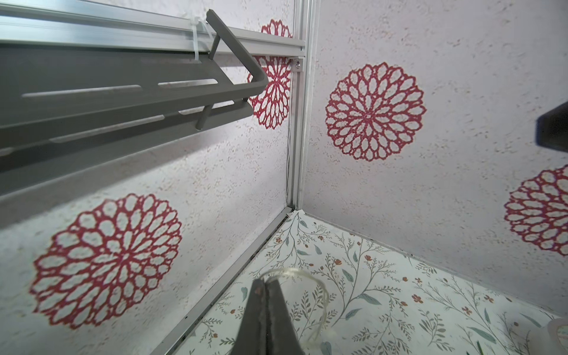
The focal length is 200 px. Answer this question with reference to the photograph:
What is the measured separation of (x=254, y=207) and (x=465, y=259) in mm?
501

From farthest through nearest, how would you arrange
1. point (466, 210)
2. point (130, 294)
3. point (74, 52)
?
1. point (466, 210)
2. point (130, 294)
3. point (74, 52)

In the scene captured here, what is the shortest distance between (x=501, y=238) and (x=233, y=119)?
22.78 inches

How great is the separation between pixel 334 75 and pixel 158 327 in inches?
23.32

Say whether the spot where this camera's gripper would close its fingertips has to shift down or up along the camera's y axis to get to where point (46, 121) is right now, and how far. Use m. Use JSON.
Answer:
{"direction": "up", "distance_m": 0.075}

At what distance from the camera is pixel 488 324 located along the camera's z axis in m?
0.339

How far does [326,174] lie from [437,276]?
0.327 m

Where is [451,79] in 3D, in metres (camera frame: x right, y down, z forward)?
(0.334, -0.166, 0.365)

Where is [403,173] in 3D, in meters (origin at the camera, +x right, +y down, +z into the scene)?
(0.321, -0.005, 0.477)

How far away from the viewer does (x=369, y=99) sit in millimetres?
457

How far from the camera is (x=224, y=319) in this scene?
0.355 metres

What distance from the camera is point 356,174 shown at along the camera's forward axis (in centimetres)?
54.4

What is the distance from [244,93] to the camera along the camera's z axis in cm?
19.7

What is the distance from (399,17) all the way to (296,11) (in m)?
0.199

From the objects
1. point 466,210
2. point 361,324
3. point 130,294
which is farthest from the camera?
point 466,210

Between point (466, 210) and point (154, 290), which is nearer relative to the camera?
point (154, 290)

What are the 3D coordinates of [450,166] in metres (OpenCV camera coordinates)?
(0.379, -0.019, 0.416)

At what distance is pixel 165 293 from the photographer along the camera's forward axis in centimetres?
32.1

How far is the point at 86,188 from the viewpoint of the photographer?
0.679 feet

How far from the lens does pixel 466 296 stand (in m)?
0.379

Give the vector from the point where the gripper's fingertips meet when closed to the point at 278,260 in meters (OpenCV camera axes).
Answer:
(0.018, 0.132, 0.362)

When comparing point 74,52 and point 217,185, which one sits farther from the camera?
point 217,185

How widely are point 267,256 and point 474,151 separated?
46.8 cm

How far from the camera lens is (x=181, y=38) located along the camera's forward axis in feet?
0.723

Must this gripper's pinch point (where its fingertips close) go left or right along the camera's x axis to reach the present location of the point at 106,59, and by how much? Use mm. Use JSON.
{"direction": "left", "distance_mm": 139}

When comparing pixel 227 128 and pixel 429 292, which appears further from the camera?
pixel 429 292

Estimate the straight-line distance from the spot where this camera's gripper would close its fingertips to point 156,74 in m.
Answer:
0.206
